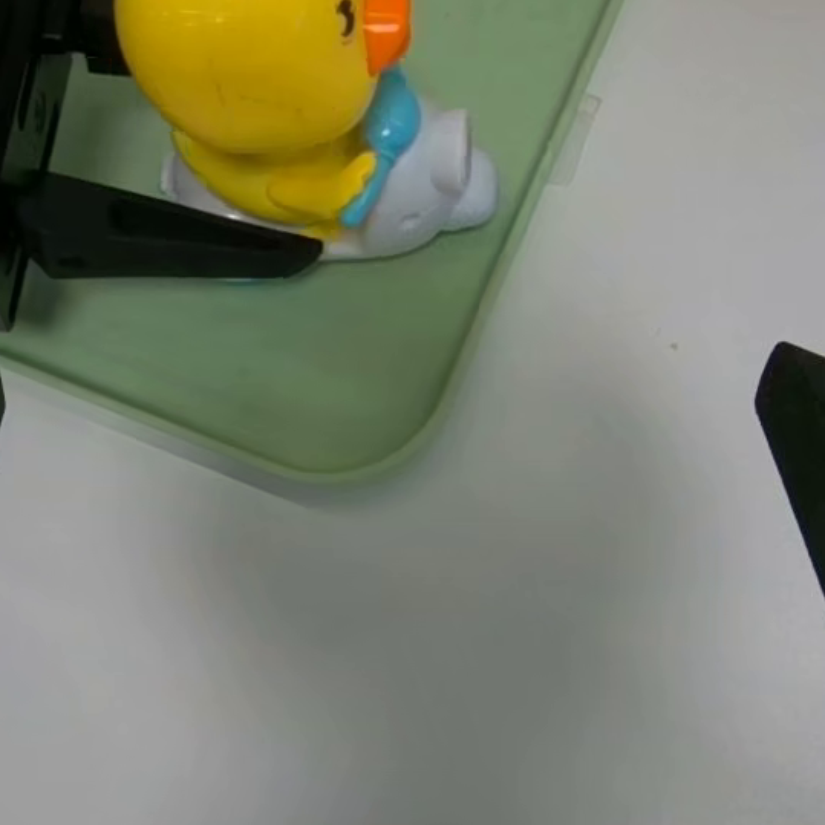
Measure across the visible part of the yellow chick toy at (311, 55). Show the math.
True size ≈ 5.7 cm
Opposite edges: (171, 123), (411, 8)
Size in pixels = √((411 − 171)² + (123 − 8)²) = 266 px
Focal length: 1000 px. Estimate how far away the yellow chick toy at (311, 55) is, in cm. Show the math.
Depth = focal length × true size ÷ size in pixels = 1000 × 5.7 ÷ 266 = 21.4 cm
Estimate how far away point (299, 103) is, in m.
0.211
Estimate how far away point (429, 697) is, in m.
0.246
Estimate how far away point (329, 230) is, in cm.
26.2
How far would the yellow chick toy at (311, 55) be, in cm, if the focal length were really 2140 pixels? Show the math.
Depth = focal length × true size ÷ size in pixels = 2140 × 5.7 ÷ 266 = 45.9 cm
